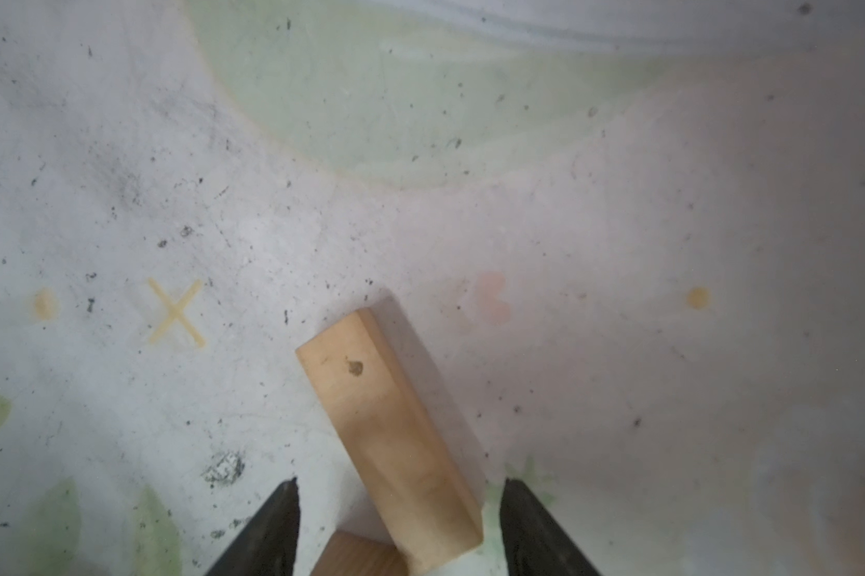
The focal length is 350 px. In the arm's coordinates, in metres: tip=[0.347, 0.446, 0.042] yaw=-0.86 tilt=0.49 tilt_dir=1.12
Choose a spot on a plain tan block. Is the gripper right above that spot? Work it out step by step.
Plain tan block: pixel (411, 479)
Where the gripper would land: (405, 478)
Gap right in the image ≈ 0.002 m
Gap up in the image ≈ -0.001 m
Image right, in the arm's axes = (cos(yaw), sin(yaw)) = (cos(-0.86), sin(-0.86)) = (0.652, -0.758)
Image up, in the arm's axes = (-sin(yaw), cos(yaw)) = (0.758, 0.652)
Move = gap right * image right + gap up * image up = 0.002 * (0.652, -0.758) + (-0.001) * (0.758, 0.652) = (0.001, -0.002) m
Goal = tip + move = (0.347, 0.446) + (0.001, -0.002) = (0.348, 0.444) m
Distance to move = sqrt(0.001^2 + (-0.002)^2) = 0.002 m
Lined up (within 0.02 m)? 0.002 < 0.02, so yes
